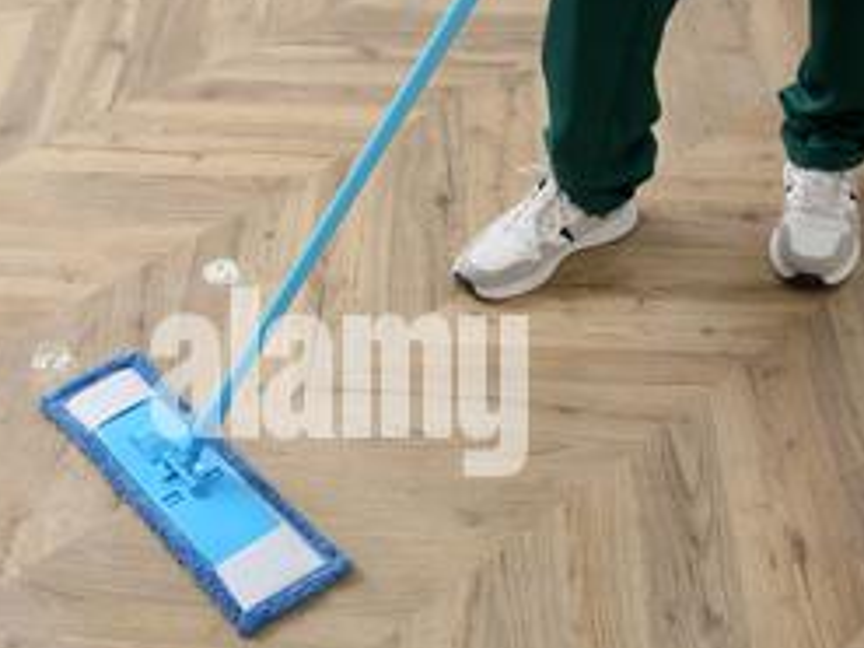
[INFO] Euclidean pixel x=372, y=513–the sneaker sole at x=554, y=264: 0.45 m
[INFO] viewer distance to the blue and white mop cloth at x=197, y=499: 2.38 m
[INFO] front-most of pixel x=386, y=558, pixel x=15, y=162: pixel x=386, y=558
[INFO] range to the sneaker sole at x=554, y=264: 2.63 m
[INFO] the white sneaker at x=536, y=243 range from camera: 2.61 m
[INFO] camera-to-pixel x=169, y=229 distance: 2.71 m
